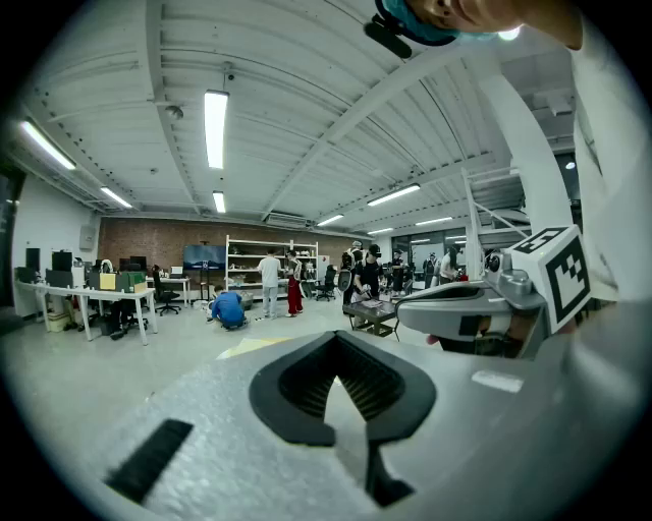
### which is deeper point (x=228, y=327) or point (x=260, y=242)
Point (x=260, y=242)

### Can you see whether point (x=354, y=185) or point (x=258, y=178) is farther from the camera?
Point (x=354, y=185)

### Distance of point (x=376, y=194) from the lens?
Approx. 350 cm

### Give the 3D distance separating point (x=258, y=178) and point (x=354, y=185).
Approx. 202 cm

